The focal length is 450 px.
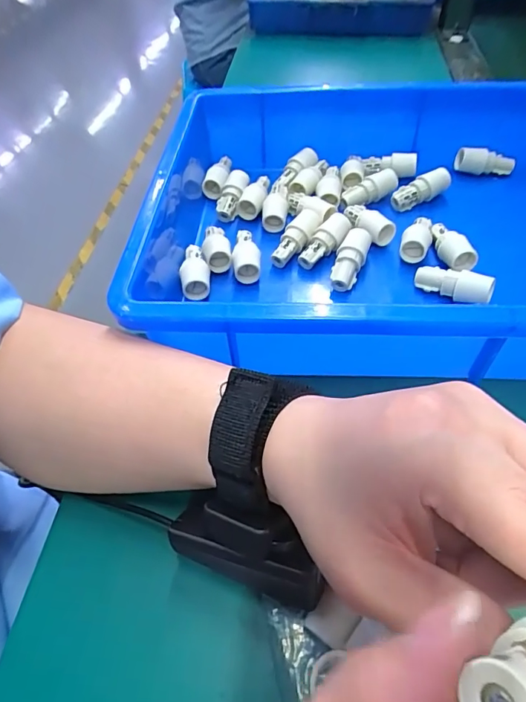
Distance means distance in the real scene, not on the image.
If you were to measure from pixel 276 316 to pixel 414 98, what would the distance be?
29.9 centimetres

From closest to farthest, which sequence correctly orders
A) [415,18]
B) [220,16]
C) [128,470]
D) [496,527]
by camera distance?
1. [496,527]
2. [128,470]
3. [415,18]
4. [220,16]

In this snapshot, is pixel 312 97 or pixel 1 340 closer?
pixel 1 340

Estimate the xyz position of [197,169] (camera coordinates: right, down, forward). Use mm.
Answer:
(-63, -174, 435)

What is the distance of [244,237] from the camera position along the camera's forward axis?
14.38 inches

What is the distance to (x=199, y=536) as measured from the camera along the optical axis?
202 millimetres

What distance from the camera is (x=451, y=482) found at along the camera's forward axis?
11.3 centimetres

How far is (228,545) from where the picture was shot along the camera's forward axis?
196 mm

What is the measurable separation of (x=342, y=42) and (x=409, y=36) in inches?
4.56

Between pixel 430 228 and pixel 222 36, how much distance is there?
0.97 meters

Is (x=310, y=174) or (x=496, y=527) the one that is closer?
(x=496, y=527)

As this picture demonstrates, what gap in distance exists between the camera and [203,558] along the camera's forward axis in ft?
0.68

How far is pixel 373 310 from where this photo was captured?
0.23 meters

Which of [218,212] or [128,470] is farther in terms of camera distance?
[218,212]

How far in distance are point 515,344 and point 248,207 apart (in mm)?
252

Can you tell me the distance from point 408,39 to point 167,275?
0.70m

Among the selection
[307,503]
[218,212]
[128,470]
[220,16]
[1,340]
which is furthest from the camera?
[220,16]

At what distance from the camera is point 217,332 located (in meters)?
0.25

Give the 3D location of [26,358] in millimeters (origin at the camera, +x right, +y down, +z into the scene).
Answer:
(-131, 4, 250)

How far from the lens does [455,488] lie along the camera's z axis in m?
0.11

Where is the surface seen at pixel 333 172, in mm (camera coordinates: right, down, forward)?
(66, -165, 420)

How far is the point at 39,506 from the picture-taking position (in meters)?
0.36

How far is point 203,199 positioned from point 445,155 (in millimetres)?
255
